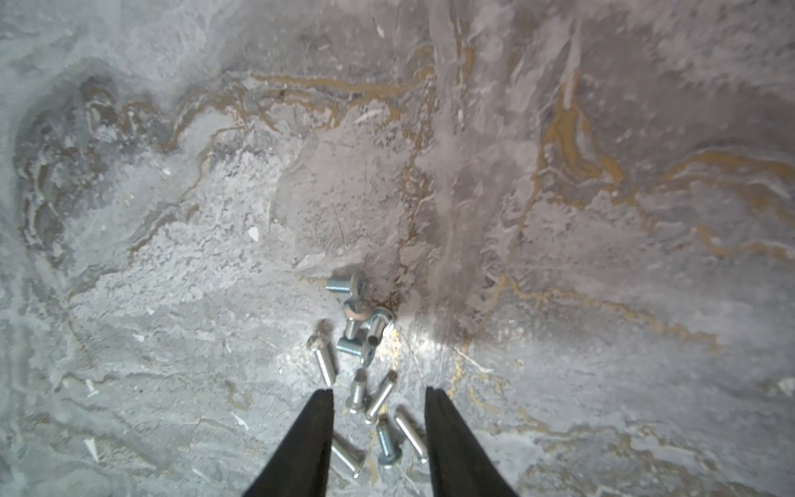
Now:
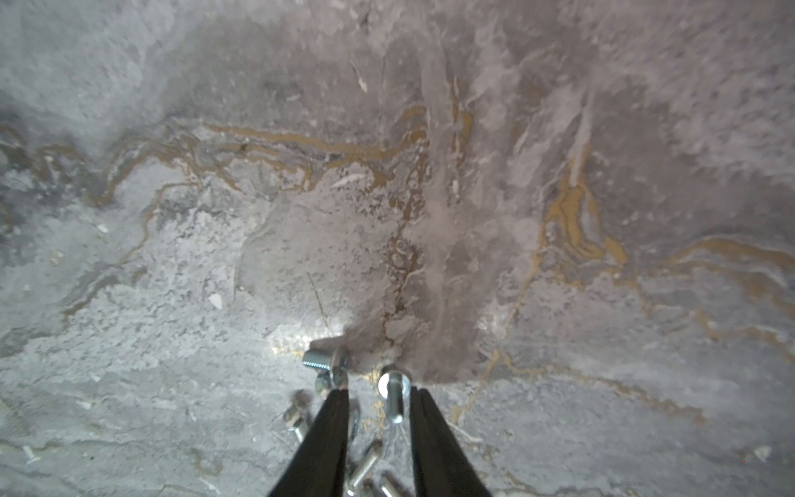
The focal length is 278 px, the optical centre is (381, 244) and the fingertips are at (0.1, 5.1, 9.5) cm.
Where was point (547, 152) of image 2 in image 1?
[541, 78]
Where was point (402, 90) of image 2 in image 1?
[413, 33]
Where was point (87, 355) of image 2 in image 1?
[145, 289]
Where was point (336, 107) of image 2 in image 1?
[358, 52]
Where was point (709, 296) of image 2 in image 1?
[710, 211]
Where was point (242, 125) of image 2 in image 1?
[282, 73]
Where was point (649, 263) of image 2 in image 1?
[646, 180]
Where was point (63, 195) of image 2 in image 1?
[139, 144]
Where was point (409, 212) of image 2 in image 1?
[420, 142]
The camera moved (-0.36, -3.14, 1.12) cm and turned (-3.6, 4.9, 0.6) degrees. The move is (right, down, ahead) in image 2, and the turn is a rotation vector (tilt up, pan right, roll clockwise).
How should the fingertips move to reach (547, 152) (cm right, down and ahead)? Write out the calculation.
Match in image 1: (541, 78)
Lens distortion: small
With the camera's turn undone = (541, 78) rotated by (3.6, -4.9, -0.6) degrees = (515, 60)
Shift in y = 60 − 152 = -92 px
Pixels from centre = 60 − 244 = -184 px
Depth = (focal length × move down − pixels from centre × move ahead) / shift = (278 × (-3.14) − (-184) × 1.12) / (-92) = (-872.92 − (-206.08)) / (-92) = -666.84 / (-92) = 7.2 cm
Right of the camera ≈ 4.3 cm
Down from the camera ≈ -2.2 cm
From the fingertips = (right, down, depth) − fingertips = (4.3, -2.2, 7.2) − (0.1, 5.1, 9.5) = (4.2, -7.3, -2.3) cm
Would closing now pinch that exact spot? no
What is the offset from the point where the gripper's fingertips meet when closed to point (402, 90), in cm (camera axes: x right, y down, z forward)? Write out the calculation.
Match in image 1: (413, 33)
Lens distortion: small, but non-square pixels can throw off triangulation
Estimated depth ≈ 7.8 cm
Right of the camera ≈ 0.6 cm
Down from the camera ≈ -4.0 cm
From the fingertips = (right, down, depth) − fingertips = (0.6, -4.0, 7.8) − (0.1, 5.1, 9.5) = (0.5, -9.1, -1.7) cm
Would closing now pinch that exact spot? no
